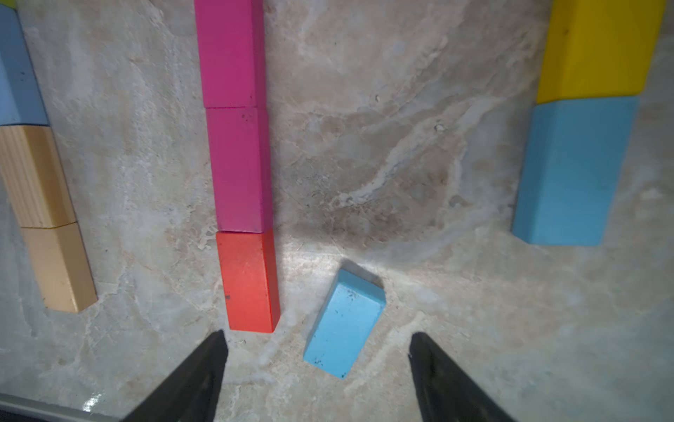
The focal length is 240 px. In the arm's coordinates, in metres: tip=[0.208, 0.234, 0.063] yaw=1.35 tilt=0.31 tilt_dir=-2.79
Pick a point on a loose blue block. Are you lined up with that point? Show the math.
Loose blue block: at (342, 321)
Spot straight below the gripper: (335, 293)
Offset right in the image ≈ 0.005 m
Offset up in the image ≈ -0.016 m
Image right, in the arm's axes = (cos(yaw), sin(yaw)) = (cos(1.35), sin(1.35)) = (0.219, 0.976)
Image up, in the arm's axes = (-sin(yaw), cos(yaw)) = (-0.976, 0.219)
Move = offset right × image right + offset up × image up = 0.005 × (0.219, 0.976) + (-0.016) × (-0.976, 0.219) = (0.017, 0.001) m
New position = tip + move = (0.208, 0.234) + (0.017, 0.001) = (0.225, 0.235) m
Distance to move = √(0.017² + 0.001²) = 0.017 m
Lined up (within 0.02 m)? 0.017 < 0.02, so yes
